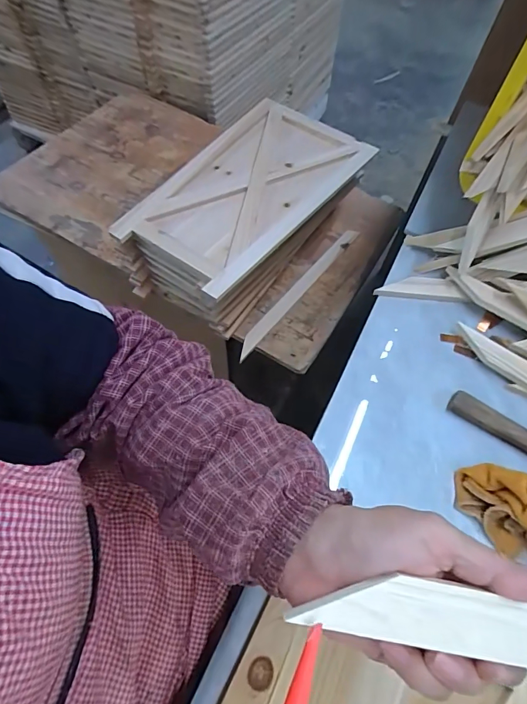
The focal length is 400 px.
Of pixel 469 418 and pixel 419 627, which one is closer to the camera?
pixel 419 627

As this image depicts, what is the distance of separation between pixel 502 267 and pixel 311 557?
42.3cm

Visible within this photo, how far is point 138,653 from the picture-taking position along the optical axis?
0.320 meters

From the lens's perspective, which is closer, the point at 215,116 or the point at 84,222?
the point at 84,222

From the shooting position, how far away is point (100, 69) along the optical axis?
1.200m

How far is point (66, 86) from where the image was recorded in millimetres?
1340

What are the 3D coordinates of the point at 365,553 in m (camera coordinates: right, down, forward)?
(0.048, 0.095, 0.189)

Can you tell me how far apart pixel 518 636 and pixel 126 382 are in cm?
24.6

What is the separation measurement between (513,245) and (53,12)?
4.584ft

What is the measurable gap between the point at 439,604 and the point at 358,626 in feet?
0.127

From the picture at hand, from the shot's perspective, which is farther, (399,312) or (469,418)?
(399,312)

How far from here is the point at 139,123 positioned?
3.527ft

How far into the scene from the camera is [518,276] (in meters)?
0.469

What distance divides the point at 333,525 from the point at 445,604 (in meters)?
0.058

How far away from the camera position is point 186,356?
0.289m

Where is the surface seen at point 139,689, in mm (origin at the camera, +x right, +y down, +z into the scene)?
(-99, 270, 322)

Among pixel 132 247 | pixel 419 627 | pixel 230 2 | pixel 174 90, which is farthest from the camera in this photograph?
pixel 174 90

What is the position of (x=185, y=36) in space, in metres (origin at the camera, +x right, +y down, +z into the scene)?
(-0.195, -0.785, 0.994)

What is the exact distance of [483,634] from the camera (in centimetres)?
18.1

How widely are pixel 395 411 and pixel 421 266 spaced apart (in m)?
0.211

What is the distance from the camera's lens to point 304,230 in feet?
2.677

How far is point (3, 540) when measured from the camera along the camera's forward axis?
0.183 metres

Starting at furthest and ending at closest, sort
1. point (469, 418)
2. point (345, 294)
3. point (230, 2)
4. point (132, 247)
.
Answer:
1. point (230, 2)
2. point (345, 294)
3. point (132, 247)
4. point (469, 418)
